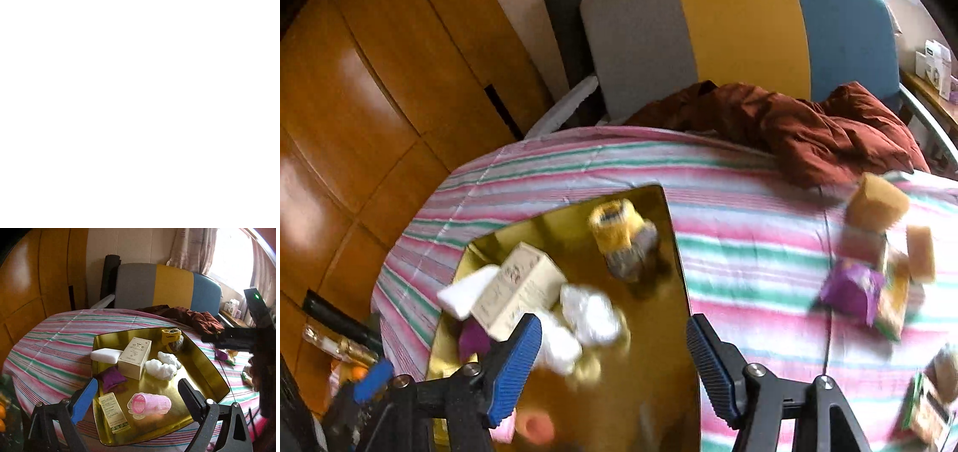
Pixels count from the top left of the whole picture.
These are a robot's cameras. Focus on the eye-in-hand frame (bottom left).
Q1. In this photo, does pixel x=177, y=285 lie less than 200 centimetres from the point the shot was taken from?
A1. yes

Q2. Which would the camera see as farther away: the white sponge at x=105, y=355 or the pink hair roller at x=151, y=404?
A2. the white sponge

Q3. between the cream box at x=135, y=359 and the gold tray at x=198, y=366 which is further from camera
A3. the gold tray

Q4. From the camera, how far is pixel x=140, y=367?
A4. 21 centimetres

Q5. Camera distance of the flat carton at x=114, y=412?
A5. 15 centimetres

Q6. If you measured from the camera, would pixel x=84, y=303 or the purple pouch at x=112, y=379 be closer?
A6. the purple pouch at x=112, y=379

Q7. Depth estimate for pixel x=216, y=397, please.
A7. 20 centimetres

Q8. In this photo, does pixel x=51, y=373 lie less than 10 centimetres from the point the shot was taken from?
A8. no

